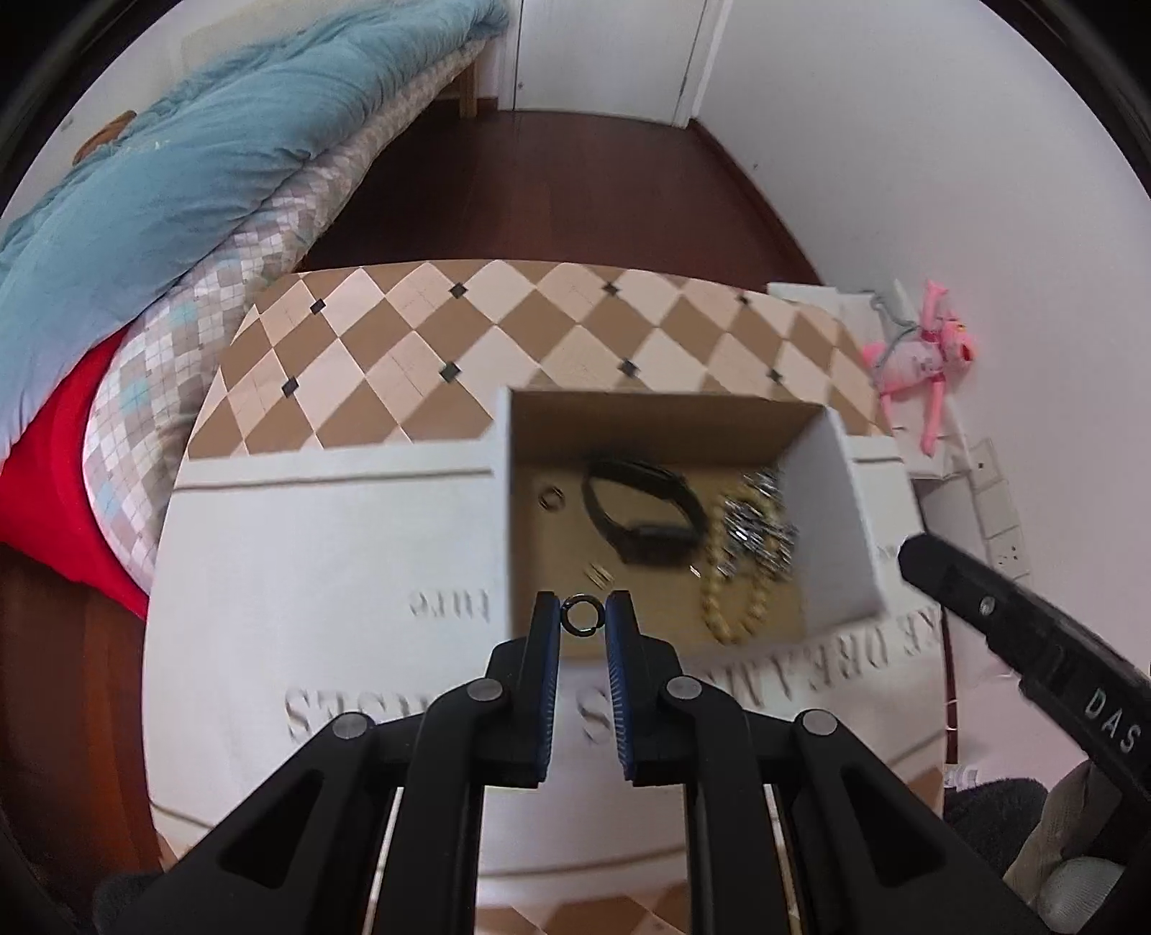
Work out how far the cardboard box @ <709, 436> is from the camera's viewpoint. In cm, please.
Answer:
Roughly 24.0 cm.
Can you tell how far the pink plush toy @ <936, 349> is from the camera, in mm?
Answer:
About 584 mm.
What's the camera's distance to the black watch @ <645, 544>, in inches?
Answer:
8.6 in.
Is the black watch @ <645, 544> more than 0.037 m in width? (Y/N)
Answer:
Y
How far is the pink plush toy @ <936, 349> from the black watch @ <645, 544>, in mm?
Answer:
Approximately 778 mm.
